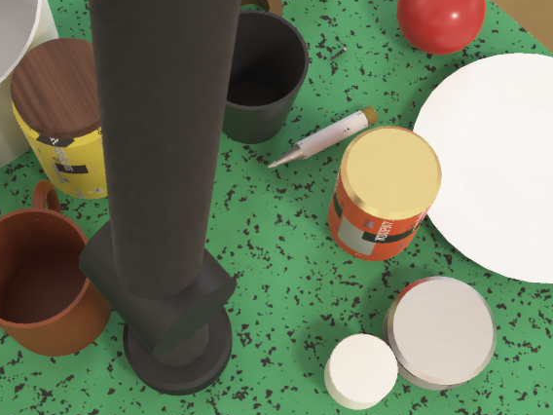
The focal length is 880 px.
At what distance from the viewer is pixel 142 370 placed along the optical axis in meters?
0.65

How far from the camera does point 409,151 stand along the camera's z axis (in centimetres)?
63.8

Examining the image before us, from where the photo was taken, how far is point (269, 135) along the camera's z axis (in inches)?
29.34

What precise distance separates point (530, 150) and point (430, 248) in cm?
12.8

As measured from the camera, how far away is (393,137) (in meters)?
0.64

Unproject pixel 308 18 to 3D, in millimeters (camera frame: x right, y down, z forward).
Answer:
(29, -172, 802)

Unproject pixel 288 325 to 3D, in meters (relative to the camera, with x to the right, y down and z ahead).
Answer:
(0.010, 0.095, 0.702)

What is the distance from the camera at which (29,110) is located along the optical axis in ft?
2.02

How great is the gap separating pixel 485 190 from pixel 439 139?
5.8 centimetres

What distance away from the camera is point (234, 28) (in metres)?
0.28

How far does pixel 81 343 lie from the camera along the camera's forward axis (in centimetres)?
67.3

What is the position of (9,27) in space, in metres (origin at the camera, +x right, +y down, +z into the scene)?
(-0.239, -0.161, 0.783)

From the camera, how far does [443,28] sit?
0.74 meters

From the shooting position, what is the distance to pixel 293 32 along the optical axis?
2.272 ft
